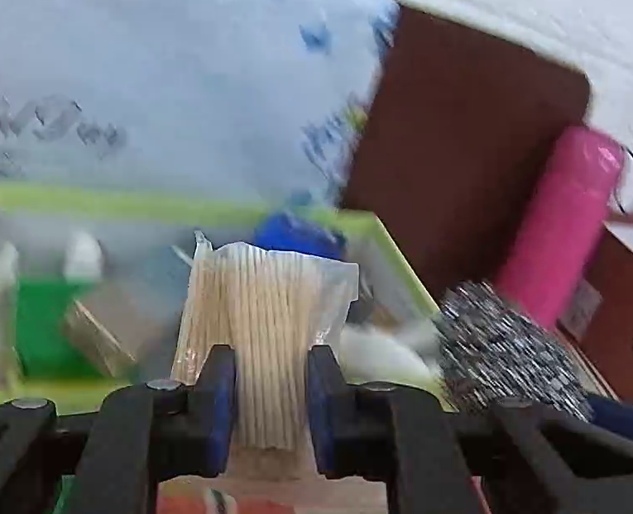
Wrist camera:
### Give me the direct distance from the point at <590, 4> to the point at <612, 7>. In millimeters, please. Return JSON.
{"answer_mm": 28}

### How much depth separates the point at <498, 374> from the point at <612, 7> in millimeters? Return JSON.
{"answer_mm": 253}

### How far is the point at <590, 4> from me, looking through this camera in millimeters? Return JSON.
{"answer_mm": 440}

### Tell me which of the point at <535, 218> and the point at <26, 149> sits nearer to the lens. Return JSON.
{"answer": "point at <26, 149>"}

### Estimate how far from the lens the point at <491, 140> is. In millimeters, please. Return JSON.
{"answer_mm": 456}

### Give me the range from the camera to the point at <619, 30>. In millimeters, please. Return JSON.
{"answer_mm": 464}

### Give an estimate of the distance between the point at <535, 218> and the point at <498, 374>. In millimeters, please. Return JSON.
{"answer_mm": 308}

